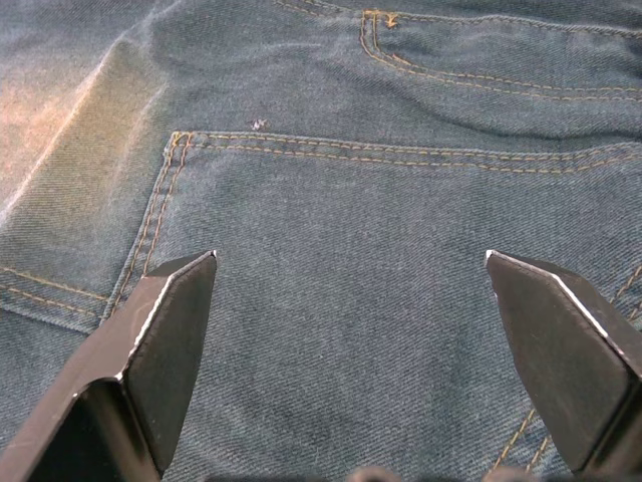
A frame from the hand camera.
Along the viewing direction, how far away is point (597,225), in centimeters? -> 14.3
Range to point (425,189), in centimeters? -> 16.0
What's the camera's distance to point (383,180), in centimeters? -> 16.4
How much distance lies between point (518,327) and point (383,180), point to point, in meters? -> 0.088
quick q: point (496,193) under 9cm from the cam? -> no
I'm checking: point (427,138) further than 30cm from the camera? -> no
